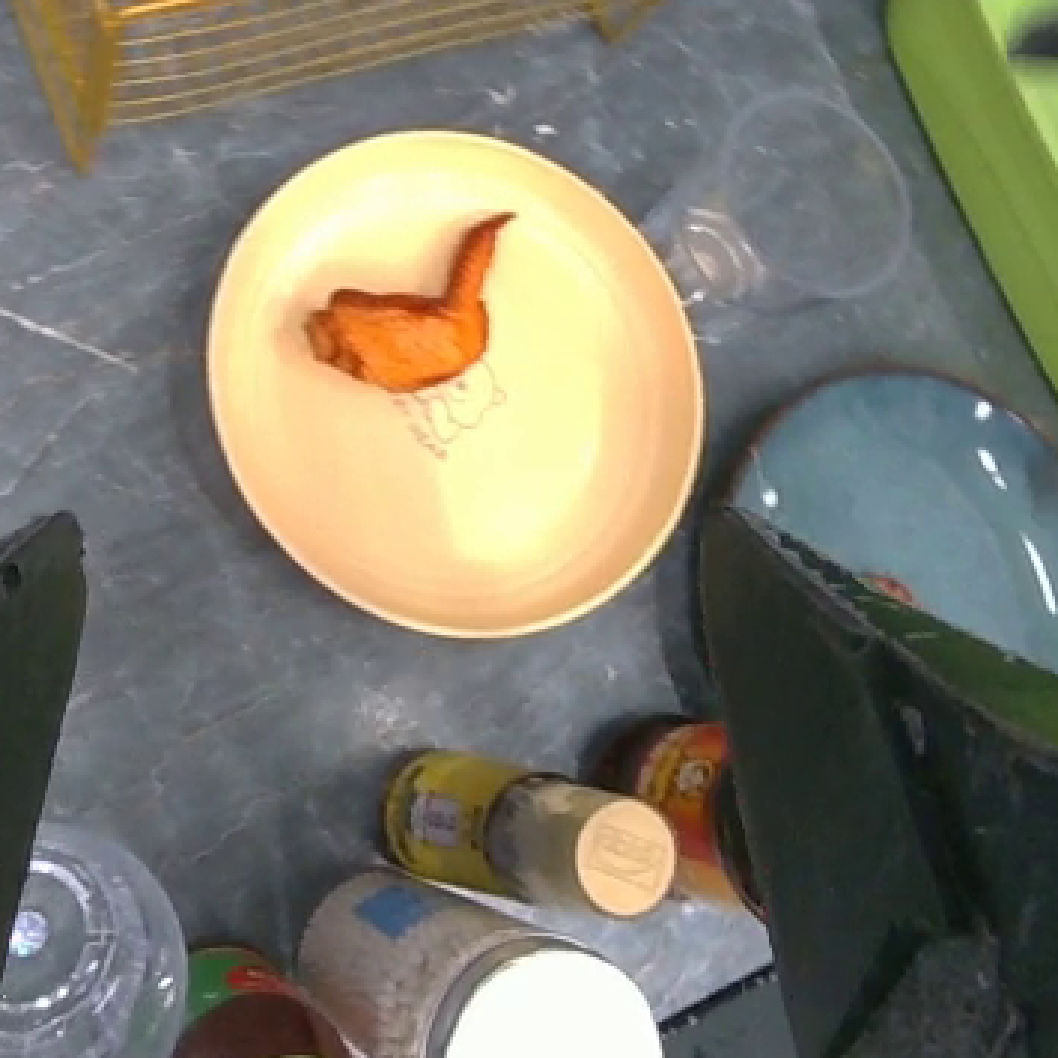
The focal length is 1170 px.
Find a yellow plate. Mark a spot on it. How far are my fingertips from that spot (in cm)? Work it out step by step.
Where the fingertips would meet: pixel (387, 543), depth: about 14.9 cm
Yellow plate: pixel (490, 505), depth: about 45.8 cm
Forward = object depth - fingertip depth = 45.8 - 14.9 = 30.9 cm
Right of the fingertips: about 3.5 cm
Down from the fingertips: about 2.5 cm
Straight-line distance = sqrt(forward^2 + right^2 + down^2) = sqrt(30.9^2 + 3.5^2 + 2.5^2) = 31.2 cm
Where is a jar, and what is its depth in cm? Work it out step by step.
Position in the image: (490, 827)
Edge pixels: (516, 899), (545, 774)
Apparent size = sqrt((545 - 516)^2 + (899 - 774)^2) = 128 px
Physical size: about 3.4 cm
Distance from the camera = focal length * physical size / apparent size = 1170 * 3.4 / 128 = 31.1 cm
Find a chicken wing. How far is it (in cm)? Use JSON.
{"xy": [391, 341], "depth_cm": 44.0}
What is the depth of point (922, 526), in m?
0.522
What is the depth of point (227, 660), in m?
0.418
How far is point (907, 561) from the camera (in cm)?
51.4
